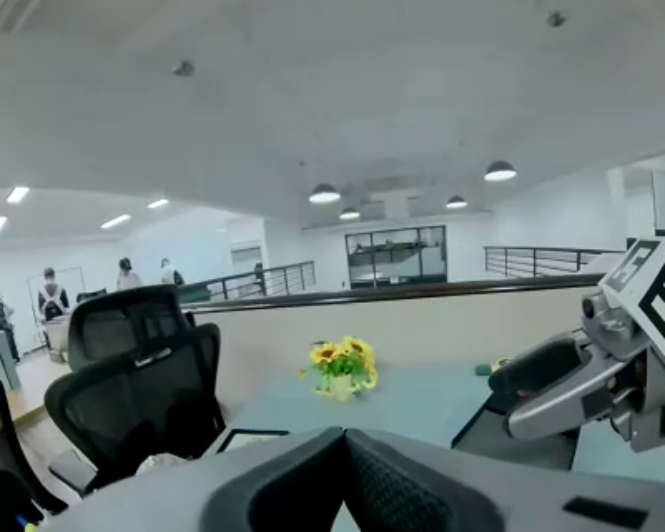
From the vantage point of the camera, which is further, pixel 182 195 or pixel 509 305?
pixel 182 195

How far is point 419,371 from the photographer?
76.1 cm

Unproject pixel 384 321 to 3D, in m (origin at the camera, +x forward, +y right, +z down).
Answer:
(0.844, 0.183, 0.192)

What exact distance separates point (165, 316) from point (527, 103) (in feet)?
16.234

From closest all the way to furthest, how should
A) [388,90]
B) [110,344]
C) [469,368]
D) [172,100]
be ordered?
[110,344], [469,368], [172,100], [388,90]

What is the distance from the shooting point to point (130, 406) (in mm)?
471

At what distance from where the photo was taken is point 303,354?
3.006 ft

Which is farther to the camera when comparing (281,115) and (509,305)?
(281,115)

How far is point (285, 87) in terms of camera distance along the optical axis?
3081 millimetres

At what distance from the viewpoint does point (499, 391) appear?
8.44 inches

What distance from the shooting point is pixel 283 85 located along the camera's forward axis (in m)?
3.050

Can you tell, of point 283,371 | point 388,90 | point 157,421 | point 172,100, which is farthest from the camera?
point 388,90

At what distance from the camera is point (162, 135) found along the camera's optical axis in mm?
2568

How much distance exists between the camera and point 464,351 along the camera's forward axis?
0.788m

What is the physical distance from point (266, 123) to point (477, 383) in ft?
14.286

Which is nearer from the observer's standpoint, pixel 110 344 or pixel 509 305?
pixel 110 344

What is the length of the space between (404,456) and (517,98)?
15.568ft

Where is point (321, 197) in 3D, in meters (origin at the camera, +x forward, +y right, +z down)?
(4.408, -0.190, -1.218)

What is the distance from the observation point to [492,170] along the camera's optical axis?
3.748 metres

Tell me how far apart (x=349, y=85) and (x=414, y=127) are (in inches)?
56.30

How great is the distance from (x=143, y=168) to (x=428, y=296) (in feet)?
10.365

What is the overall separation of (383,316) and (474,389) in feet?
1.243

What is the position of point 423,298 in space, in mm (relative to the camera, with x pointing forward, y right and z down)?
(812, 307, 105)
